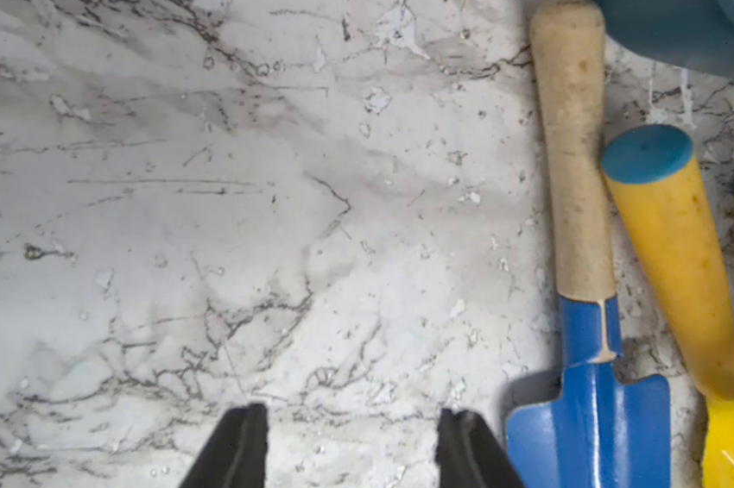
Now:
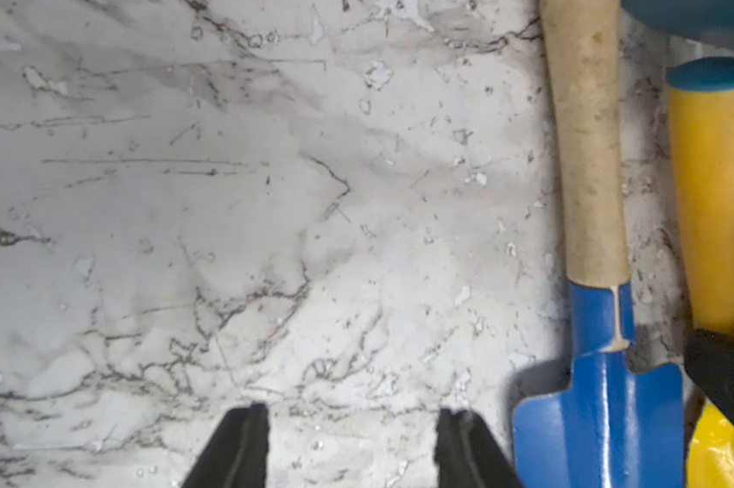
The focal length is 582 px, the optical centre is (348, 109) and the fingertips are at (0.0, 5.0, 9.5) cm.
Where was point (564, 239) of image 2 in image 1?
[554, 255]
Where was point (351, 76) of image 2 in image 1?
[351, 101]
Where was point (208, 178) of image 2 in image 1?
[218, 197]
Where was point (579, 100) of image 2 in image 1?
[566, 124]
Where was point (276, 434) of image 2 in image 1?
[279, 438]
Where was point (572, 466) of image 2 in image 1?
[564, 472]
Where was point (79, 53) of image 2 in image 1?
[101, 82]
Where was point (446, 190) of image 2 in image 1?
[442, 208]
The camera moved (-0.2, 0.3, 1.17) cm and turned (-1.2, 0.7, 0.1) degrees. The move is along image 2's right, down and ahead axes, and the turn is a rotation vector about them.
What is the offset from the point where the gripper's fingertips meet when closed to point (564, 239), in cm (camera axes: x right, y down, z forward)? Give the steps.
Same point in image 1: (554, 255)
Lens distortion: small
Corrected for the turn = (554, 255) rotated by (1.2, -0.7, -0.1) degrees = (545, 241)
Disparity in x = 545 - 564 = -19 px
Pixels from centre = 545 - 348 = 197 px
Depth = (focal length * move right - pixels from centre * move ahead) / disparity = (582 * (-0.2) - 197 * 1.17) / (-19) = (-116.4 - 230.49) / (-19) = -346.89 / (-19) = 18.3 cm
Right of the camera ~ 6.7 cm
Down from the camera ~ 3.8 cm
From the fingertips = (right, down, depth) - fingertips = (6.7, 3.8, 18.3) - (0.0, 5.0, 9.5) = (6.7, -1.2, 8.8) cm
Between the fingers? no
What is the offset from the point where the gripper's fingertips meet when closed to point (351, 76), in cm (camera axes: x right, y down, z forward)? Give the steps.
Same point in image 1: (351, 101)
Lens distortion: small, but non-square pixels can throw off triangulation
Depth ~ 16.7 cm
Right of the camera = (x - centre x) * depth / focal length = (351 - 348) * 16.7 / 582 = 0.1 cm
Down from the camera = (y - centre y) * depth / focal length = (76 - 109) * 16.7 / 582 = -0.9 cm
From the fingertips = (right, down, depth) - fingertips = (0.1, -0.9, 16.7) - (0.0, 5.0, 9.5) = (0.1, -5.9, 7.2) cm
Between the fingers? no
